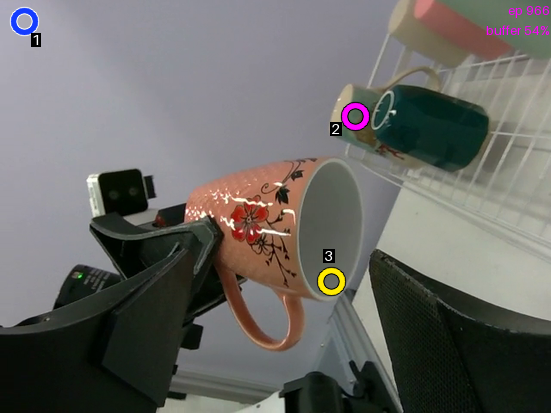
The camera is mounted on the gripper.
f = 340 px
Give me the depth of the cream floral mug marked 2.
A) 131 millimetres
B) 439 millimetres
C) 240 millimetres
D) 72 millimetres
B)

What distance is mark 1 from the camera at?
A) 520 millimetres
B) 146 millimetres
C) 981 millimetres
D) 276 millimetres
A)

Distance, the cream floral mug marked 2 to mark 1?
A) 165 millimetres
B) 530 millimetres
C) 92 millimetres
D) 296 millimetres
B)

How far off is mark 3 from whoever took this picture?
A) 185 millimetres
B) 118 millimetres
A)

